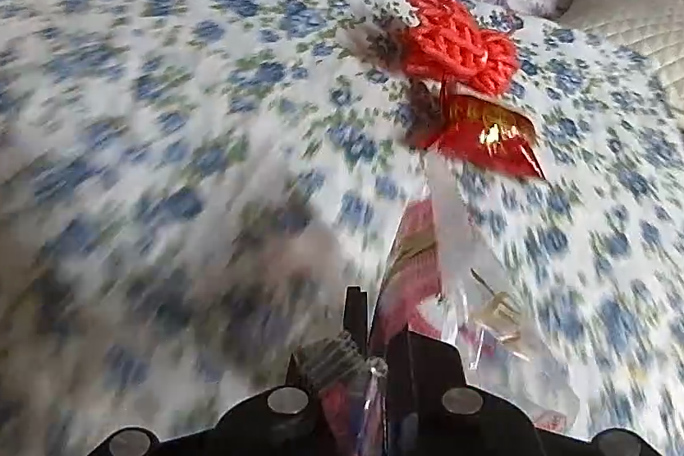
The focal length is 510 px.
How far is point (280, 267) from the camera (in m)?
0.179
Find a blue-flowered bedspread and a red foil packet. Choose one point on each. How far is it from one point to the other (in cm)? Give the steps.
Blue-flowered bedspread: at (113, 168), depth ≈ 17.6 cm
Red foil packet: at (479, 131), depth ≈ 22.0 cm
Offset across the image ≈ 14.7 cm
Depth offset = 22.0 - 17.6 = 4.4 cm
Distance = sqrt(offset across the image^2 + depth offset^2) = sqrt(14.7^2 + 4.4^2) = 15.3 cm
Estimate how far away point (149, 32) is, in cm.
21.5
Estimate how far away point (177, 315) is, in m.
0.158
